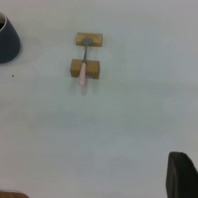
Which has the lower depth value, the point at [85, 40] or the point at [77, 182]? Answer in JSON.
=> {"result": "point at [77, 182]"}
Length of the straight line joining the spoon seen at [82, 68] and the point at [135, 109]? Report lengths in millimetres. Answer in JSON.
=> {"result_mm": 137}
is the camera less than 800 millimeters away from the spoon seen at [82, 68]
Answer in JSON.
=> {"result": true}
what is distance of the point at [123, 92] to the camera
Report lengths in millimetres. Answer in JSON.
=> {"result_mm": 534}
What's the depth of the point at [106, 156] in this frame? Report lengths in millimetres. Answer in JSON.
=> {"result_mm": 464}
